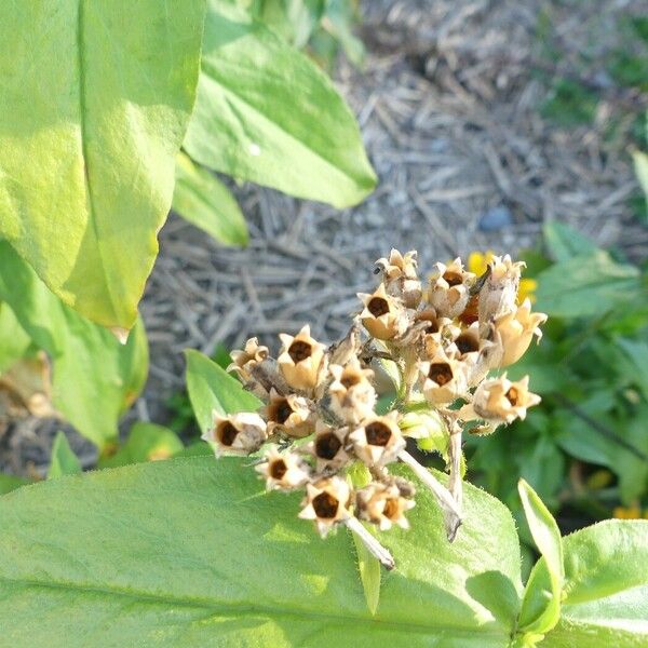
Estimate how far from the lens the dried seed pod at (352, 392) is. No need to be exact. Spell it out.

twenty-five centimetres

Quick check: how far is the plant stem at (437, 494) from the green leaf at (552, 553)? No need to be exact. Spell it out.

three centimetres

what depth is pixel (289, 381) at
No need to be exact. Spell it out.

twenty-six centimetres

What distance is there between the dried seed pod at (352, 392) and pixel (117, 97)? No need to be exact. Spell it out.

seven centimetres

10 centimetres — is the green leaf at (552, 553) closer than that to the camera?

no

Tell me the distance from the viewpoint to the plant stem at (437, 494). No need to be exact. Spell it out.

twenty-five centimetres

